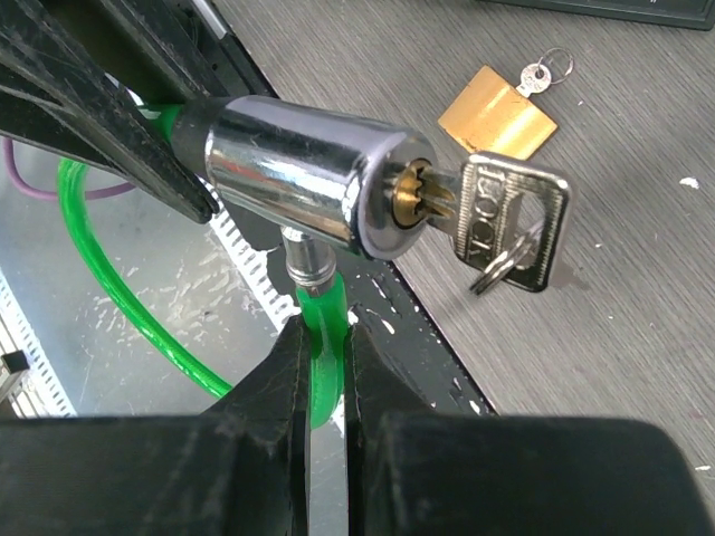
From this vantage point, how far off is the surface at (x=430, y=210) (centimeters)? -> 7.4
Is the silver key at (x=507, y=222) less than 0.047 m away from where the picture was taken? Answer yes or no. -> No.
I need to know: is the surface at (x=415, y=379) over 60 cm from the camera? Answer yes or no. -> No.
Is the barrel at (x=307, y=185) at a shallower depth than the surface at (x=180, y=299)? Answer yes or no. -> Yes.
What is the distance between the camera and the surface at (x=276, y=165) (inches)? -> 3.1
